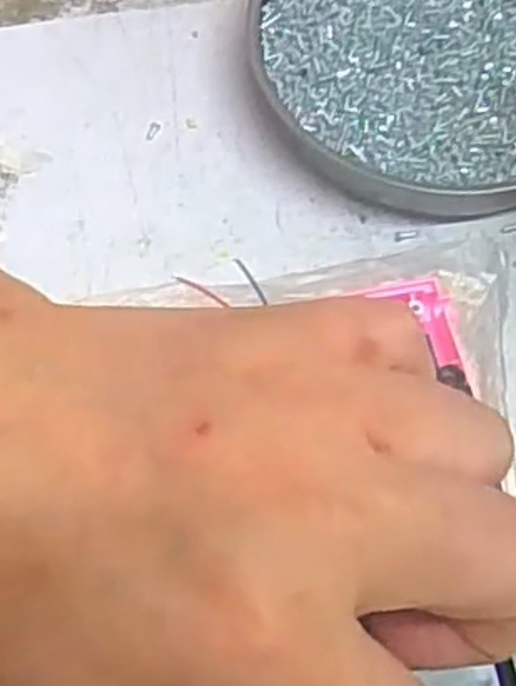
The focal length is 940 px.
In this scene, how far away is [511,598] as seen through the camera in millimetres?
169

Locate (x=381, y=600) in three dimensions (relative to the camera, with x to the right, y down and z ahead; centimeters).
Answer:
(2.1, 4.4, 16.9)

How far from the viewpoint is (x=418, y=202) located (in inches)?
12.18

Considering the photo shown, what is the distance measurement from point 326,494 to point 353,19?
21.9 centimetres

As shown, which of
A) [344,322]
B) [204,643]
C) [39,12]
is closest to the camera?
[204,643]

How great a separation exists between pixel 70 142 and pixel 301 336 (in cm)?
17.7

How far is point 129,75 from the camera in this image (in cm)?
34.1

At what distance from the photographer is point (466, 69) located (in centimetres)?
32.0

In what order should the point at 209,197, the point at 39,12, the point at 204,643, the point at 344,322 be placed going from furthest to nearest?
the point at 39,12 → the point at 209,197 → the point at 344,322 → the point at 204,643

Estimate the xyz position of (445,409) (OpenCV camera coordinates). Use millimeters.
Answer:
(36, 13, 184)

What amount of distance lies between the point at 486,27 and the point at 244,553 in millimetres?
238

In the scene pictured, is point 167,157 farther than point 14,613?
Yes

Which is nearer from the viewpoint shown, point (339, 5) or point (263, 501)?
point (263, 501)

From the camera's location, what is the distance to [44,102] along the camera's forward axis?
0.339 metres

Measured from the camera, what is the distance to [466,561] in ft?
0.549

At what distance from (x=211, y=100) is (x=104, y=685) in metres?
0.227

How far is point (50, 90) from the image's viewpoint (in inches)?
13.41

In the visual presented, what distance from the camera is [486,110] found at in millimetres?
313

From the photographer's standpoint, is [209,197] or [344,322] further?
[209,197]

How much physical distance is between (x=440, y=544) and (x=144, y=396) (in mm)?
58

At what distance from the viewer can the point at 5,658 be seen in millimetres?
157

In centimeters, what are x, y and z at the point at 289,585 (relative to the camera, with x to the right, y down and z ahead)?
(0.5, 3.9, 15.7)
